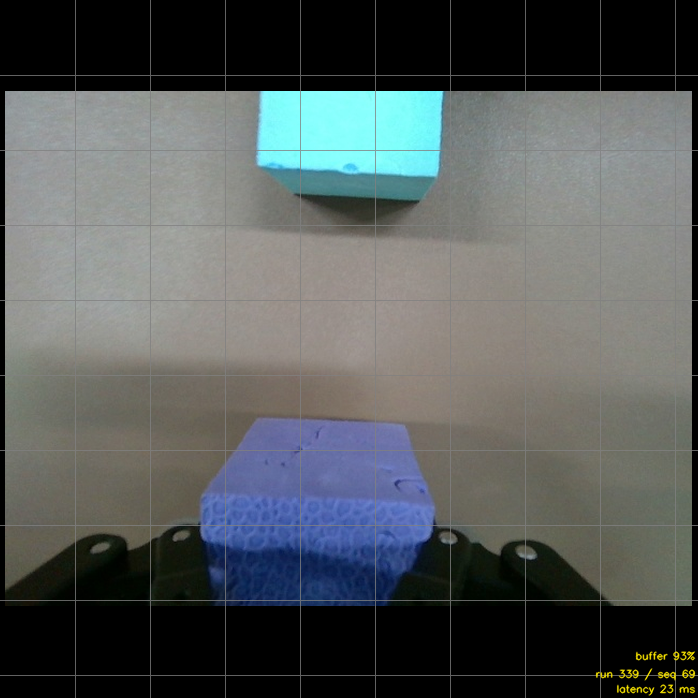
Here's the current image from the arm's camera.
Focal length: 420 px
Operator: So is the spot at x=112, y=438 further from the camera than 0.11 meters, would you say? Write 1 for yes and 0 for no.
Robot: 1
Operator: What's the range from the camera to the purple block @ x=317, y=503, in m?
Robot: 0.106 meters
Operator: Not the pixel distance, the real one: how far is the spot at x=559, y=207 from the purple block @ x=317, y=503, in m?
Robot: 0.172 meters
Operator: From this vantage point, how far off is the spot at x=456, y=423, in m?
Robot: 0.213 meters
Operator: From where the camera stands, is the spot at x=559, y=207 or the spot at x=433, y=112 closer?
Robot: the spot at x=433, y=112
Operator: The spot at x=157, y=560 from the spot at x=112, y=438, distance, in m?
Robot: 0.148 meters
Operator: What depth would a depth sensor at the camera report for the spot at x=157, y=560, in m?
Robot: 0.103 meters
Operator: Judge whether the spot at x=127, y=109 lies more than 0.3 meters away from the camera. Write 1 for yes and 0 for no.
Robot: 0
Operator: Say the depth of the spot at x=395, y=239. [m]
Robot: 0.196 meters
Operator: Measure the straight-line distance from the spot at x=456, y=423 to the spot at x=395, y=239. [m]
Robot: 0.097 meters
